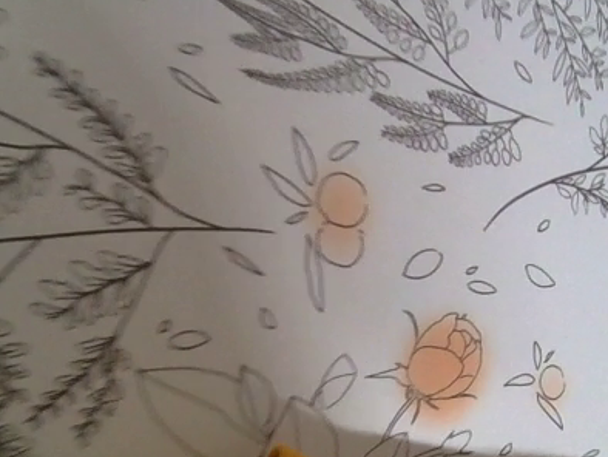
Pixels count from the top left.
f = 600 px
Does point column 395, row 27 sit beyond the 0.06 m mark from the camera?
Yep
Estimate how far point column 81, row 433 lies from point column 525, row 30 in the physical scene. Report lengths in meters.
0.122 m
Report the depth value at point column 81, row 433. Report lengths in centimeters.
8.8 cm
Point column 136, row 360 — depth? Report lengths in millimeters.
93 mm
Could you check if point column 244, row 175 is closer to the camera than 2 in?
Nope
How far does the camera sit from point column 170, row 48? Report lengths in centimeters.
10.1 cm
